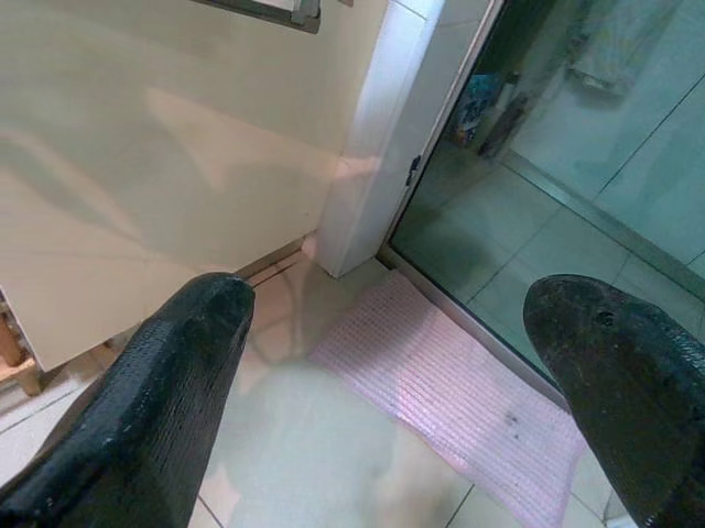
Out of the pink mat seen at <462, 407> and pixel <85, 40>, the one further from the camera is the pink mat seen at <462, 407>.
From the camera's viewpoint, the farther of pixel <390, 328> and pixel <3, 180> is pixel <390, 328>.
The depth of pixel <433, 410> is 34.4 in.
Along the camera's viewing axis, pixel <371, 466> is 30.8 in out.
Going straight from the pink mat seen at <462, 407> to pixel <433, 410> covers 2.6 in.
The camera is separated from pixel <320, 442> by 30.8 in.
